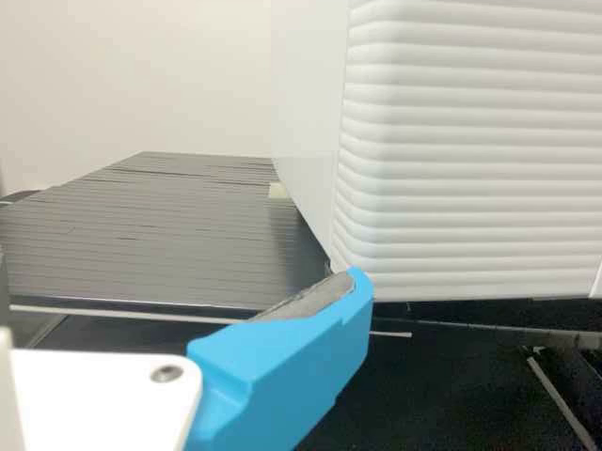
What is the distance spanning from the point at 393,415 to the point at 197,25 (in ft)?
2.75

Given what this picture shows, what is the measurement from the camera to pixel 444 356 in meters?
0.49

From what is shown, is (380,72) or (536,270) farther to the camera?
(536,270)

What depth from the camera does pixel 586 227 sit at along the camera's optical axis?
0.19m

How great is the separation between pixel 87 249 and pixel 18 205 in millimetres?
172

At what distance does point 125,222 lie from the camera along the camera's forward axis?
0.42 metres

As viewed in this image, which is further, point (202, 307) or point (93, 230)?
point (93, 230)

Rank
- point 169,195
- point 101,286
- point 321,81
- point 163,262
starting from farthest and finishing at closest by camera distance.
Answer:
point 169,195
point 163,262
point 101,286
point 321,81

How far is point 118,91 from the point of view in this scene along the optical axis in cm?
95.1

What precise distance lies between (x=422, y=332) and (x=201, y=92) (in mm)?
823

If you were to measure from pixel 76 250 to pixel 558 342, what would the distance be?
0.36m

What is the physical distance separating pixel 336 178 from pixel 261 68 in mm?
777

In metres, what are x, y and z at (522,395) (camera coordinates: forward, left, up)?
(0.434, -0.226, -0.174)

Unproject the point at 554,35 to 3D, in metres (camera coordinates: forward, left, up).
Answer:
(0.161, -0.096, 0.072)

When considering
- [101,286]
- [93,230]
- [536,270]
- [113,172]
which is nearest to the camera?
[536,270]

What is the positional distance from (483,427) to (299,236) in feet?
0.79

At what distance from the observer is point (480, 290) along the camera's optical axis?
0.659ft

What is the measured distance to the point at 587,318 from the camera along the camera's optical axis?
0.885ft

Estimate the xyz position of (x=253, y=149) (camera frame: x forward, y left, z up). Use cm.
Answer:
(98.3, 11.0, 17.4)

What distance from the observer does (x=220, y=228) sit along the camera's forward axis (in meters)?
0.42

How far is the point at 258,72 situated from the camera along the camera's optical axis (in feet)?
3.04

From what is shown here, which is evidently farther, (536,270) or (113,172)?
(113,172)

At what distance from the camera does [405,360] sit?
0.49 m
